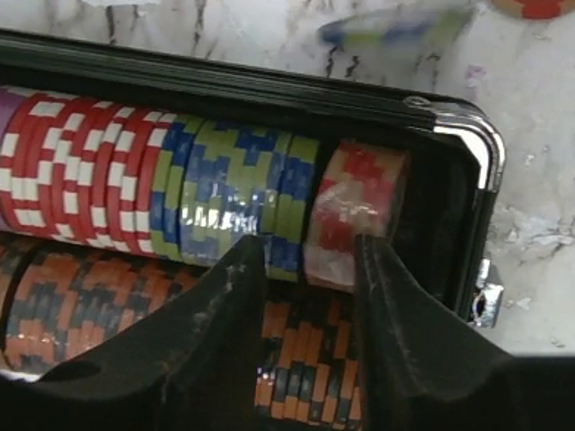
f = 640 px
- Tell me the distance between the camera and the spot at [97, 180]. Use cm. Round it.
- I'd say 16 centimeters.
- Estimate the camera's range to the blurred blue-yellow chip at [394, 30]. Use cm. Round it.
- 18 centimeters.
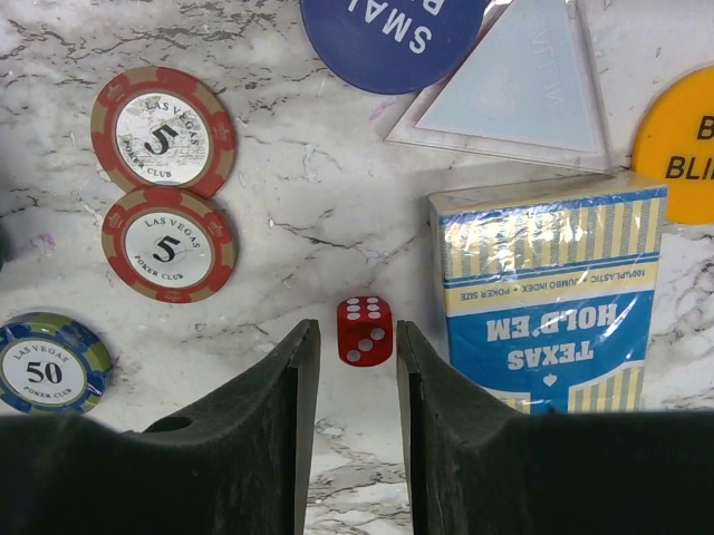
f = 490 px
- Tell me the distance between the camera and the loose red die at [365, 332]. Use cm. Round it.
- I'd say 15 centimeters.
- Estimate the camera's range to the wrapped blue deck at [549, 290]. Use cm. Round it.
- 14 centimeters.
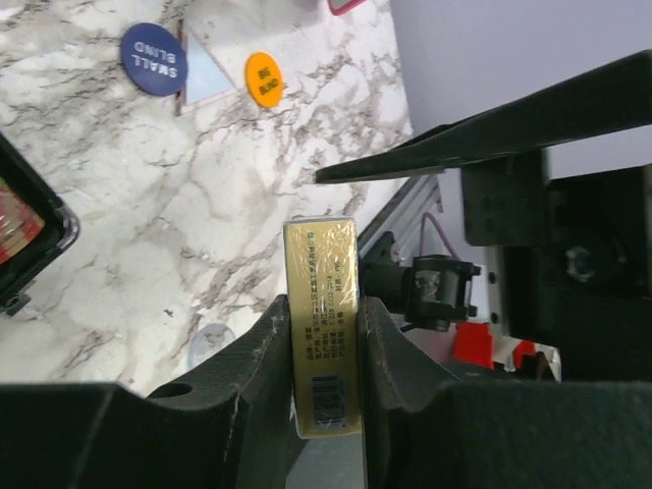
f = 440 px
- Tell me the distance between the camera and the marble table at [223, 204]. Use cm. Round it.
- I'd say 38 centimeters.
- Estimate the camera's range to the card deck at [322, 347]. Use cm. Round it.
- 13 centimeters.
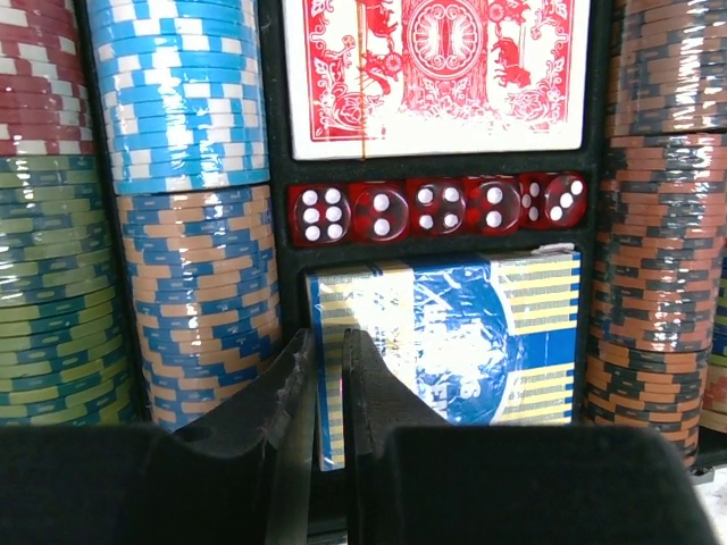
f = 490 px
- Tell me the distance between the camera and the red card deck at [436, 68]. Use cm. Round it.
- I'd say 14 centimeters.
- Estimate the camera's range to the spot at [109, 190]. Use cm. Round it.
- 13 centimeters.
